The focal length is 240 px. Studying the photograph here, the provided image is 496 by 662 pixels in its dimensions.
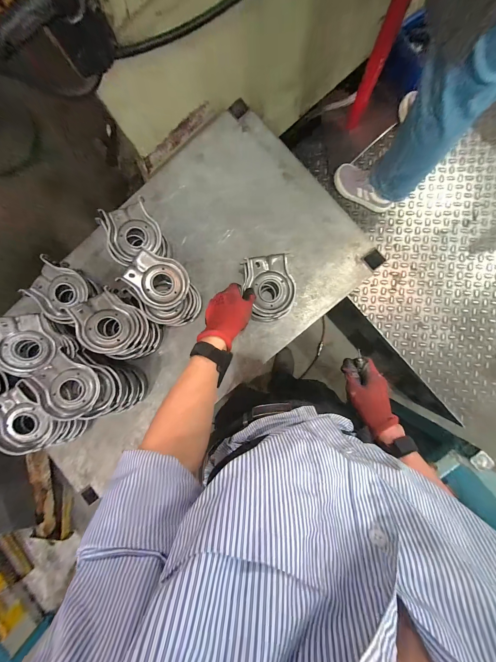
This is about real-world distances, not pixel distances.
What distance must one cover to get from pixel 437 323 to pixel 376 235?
16.45 inches

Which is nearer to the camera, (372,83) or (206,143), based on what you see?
(206,143)

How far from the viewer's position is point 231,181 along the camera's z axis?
1.801 feet

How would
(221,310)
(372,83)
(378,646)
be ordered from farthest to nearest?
(372,83) → (221,310) → (378,646)

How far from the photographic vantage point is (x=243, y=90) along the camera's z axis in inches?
24.87

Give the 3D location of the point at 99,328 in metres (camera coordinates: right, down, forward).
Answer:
(-0.288, -0.004, 0.470)

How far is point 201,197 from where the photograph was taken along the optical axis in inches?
21.99

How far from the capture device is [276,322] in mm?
542

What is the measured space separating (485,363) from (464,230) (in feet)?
1.681

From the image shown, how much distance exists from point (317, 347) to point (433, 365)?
48.5 cm

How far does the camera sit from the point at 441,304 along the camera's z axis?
94.1 centimetres

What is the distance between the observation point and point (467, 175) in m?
0.926

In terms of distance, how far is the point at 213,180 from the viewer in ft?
1.816

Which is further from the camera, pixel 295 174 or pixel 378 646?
pixel 295 174

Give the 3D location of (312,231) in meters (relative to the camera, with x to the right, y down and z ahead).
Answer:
(0.145, -0.224, 0.542)

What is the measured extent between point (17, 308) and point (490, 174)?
1.633m

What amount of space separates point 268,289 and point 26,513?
171.4 centimetres

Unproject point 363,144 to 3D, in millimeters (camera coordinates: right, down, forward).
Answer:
(453, -728, 945)

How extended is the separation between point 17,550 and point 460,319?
230.3cm

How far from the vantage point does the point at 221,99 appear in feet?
2.044

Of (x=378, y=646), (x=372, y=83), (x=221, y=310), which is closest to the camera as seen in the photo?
(x=378, y=646)

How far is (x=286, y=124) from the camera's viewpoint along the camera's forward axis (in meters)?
0.846

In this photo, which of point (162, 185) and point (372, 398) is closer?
point (372, 398)
